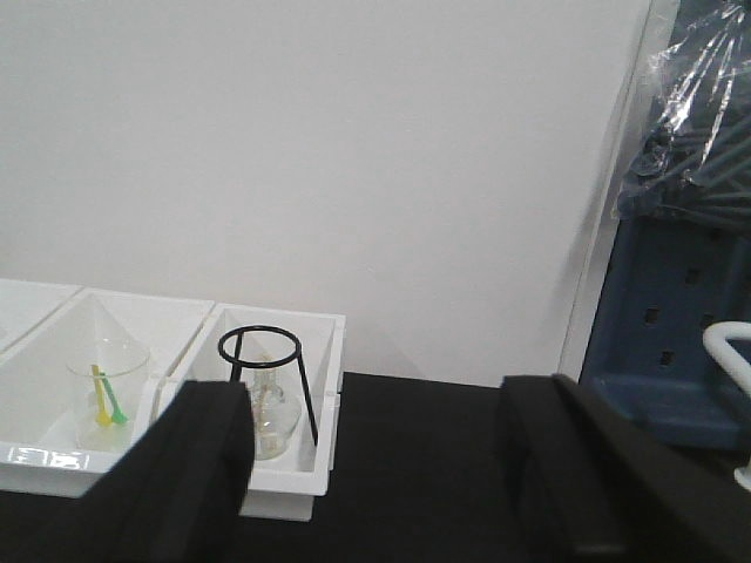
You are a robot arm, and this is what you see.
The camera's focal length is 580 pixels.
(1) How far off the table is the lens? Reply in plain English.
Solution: It's 16.3 inches up.
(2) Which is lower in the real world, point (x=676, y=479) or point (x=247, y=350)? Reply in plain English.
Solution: It's point (x=247, y=350).
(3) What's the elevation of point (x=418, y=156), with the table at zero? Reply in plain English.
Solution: Its height is 11.7 inches.
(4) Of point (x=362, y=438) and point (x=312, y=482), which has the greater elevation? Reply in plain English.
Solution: Point (x=312, y=482) is higher.
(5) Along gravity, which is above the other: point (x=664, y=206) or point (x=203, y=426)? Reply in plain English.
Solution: Point (x=203, y=426) is higher.
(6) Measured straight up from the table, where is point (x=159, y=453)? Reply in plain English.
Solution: Its height is 14.0 inches.
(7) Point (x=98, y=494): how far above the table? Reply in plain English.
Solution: Its height is 14.0 inches.
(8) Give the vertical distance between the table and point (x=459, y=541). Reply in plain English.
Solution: Its height is 0.0 inches.
